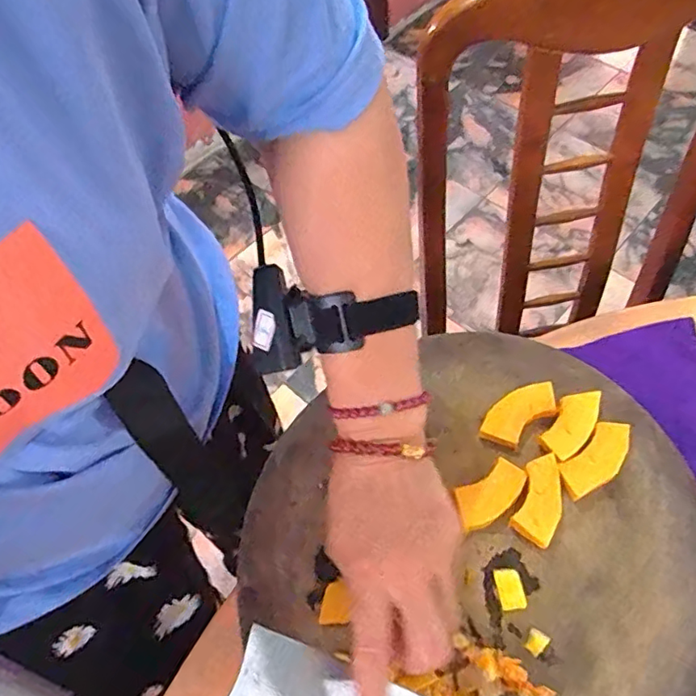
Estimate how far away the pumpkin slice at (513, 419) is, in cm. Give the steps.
Opposite edges: (482, 438), (551, 382)
Actual size ~ 7.3 cm
Size in the image = sqrt((551 - 482)**2 + (438 - 382)**2) = 89 px
Focal length ~ 560 px
Distance = focal length * actual size / size in the image = 560 * 7.3 / 89 = 45.9 cm
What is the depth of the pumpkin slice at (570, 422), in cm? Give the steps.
Opposite edges: (598, 390), (558, 461)
Actual size ~ 6.6 cm
Size in the image = sqrt((598 - 558)**2 + (461 - 390)**2) = 81 px
Distance = focal length * actual size / size in the image = 560 * 6.6 / 81 = 45.6 cm
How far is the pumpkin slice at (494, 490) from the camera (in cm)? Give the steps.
Opposite edges: (459, 516), (524, 470)
Actual size ~ 6.2 cm
Size in the image = sqrt((524 - 459)**2 + (516 - 470)**2) = 80 px
Distance = focal length * actual size / size in the image = 560 * 6.2 / 80 = 43.4 cm
